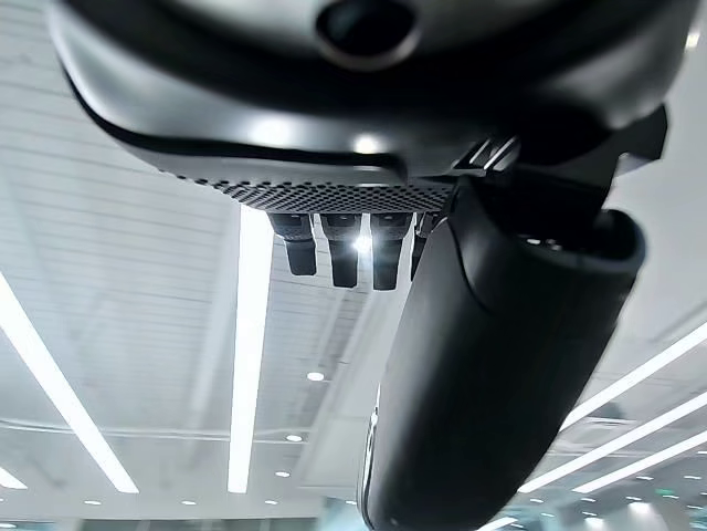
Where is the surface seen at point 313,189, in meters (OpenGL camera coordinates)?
(-0.012, 0.019, -0.072)

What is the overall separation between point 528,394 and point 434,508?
0.149 ft

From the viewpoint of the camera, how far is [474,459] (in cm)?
7.1

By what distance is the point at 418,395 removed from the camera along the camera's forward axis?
0.075 m

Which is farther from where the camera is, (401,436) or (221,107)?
(401,436)

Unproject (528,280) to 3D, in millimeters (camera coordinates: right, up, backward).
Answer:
(26, 0, -54)

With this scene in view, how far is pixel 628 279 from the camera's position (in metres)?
0.053

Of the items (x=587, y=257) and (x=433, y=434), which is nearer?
(x=587, y=257)

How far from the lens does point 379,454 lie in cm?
9.9

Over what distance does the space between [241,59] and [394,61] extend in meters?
0.020

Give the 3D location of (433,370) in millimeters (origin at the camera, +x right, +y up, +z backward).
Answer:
(13, -19, -68)

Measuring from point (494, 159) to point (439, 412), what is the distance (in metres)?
0.050

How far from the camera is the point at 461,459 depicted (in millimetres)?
72

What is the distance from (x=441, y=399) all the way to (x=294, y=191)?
55mm

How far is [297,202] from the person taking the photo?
88 mm

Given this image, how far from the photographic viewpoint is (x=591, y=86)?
0.045 metres

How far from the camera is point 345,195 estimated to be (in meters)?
0.074

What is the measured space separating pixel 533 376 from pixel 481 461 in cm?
2.4

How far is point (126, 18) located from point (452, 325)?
0.066 metres

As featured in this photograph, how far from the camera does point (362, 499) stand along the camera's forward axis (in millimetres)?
108

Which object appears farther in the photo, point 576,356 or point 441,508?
point 441,508
